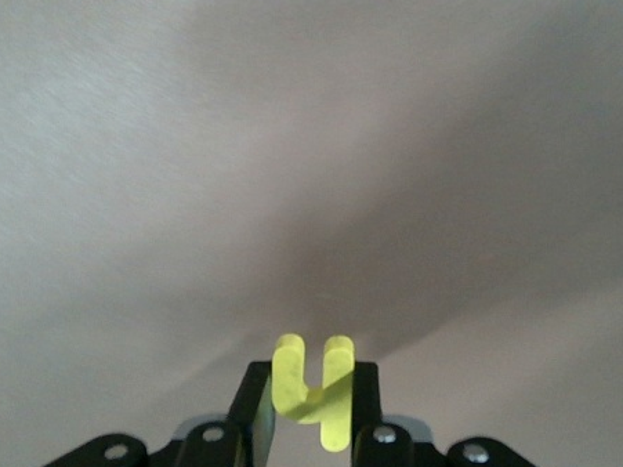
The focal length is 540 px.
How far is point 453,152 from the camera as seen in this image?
0.172 m

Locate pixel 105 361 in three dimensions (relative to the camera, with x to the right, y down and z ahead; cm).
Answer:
(-7.1, 4.4, 19.4)

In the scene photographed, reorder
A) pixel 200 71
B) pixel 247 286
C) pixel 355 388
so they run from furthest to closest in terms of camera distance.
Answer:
1. pixel 247 286
2. pixel 200 71
3. pixel 355 388

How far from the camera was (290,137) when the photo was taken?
170 millimetres

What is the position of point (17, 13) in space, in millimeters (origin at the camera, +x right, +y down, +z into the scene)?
(-85, -64, 156)

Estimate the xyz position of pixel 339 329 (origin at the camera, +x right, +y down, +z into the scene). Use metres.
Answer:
(0.010, 0.034, 0.192)

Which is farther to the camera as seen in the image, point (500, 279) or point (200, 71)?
point (500, 279)

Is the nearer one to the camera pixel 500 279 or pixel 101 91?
pixel 101 91

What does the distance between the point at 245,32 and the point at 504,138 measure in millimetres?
89

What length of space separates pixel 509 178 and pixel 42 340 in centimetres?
16.8

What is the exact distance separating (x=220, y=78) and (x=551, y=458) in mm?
193

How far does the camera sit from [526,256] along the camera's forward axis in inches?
7.27

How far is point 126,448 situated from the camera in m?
0.117

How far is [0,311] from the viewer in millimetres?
187

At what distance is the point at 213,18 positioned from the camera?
0.157 m

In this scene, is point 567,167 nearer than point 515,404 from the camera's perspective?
Yes

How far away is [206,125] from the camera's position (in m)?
0.168

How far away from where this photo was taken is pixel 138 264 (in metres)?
0.182

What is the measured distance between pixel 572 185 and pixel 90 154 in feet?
0.520

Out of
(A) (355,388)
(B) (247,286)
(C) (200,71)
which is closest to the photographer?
(A) (355,388)

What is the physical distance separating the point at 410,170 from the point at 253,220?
0.054 metres

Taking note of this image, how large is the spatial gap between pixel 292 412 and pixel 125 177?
8.9 cm

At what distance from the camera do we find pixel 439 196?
177mm
